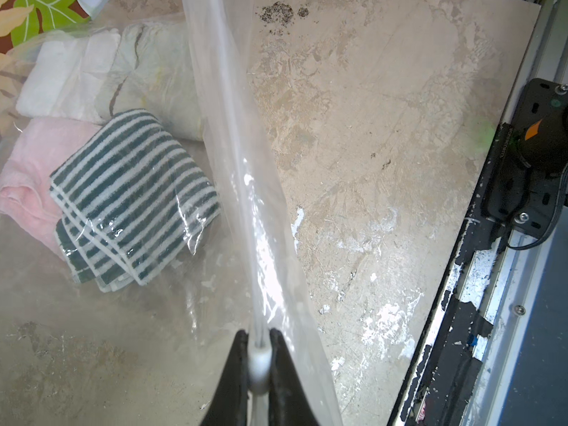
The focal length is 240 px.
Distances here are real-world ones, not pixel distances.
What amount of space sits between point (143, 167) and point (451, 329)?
417 millimetres

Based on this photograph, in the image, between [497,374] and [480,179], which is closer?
[497,374]

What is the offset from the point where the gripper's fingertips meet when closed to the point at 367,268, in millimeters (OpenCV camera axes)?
(114, 17, 223)

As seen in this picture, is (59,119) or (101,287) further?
(59,119)

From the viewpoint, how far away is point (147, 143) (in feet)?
0.960

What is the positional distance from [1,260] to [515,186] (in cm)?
73.3

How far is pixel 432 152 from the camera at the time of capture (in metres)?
0.351

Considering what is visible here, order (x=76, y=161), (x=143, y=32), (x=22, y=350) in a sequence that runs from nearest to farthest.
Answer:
(x=76, y=161) → (x=22, y=350) → (x=143, y=32)

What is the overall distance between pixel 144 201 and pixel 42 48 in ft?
1.124

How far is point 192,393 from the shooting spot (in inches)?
11.36

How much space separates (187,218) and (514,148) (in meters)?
0.428

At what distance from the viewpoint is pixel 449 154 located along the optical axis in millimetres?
350

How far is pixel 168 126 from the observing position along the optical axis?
34.6 cm

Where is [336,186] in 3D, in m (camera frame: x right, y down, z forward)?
(0.072, -0.035, 0.342)

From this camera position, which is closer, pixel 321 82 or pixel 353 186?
pixel 353 186

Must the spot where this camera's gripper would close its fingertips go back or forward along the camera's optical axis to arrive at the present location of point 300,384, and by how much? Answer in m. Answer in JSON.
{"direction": "back", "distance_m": 0.027}

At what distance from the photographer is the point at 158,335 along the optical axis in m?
0.303

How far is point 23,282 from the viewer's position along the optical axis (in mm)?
319

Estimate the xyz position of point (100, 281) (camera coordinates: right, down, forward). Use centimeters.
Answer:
(-23.5, 8.2, 28.5)

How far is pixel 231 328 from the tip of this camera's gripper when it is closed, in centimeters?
23.5

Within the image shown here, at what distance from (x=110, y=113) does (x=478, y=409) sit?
593 millimetres

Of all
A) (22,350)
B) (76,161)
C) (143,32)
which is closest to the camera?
(76,161)

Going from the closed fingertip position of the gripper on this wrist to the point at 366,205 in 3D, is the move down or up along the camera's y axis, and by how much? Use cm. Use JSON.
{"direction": "up", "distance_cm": 5.9}

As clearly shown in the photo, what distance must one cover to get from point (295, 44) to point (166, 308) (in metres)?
0.431

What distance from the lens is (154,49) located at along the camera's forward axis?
360 mm

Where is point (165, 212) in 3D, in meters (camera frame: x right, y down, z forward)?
(-0.150, -0.001, 0.289)

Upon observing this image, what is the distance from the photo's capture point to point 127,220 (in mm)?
280
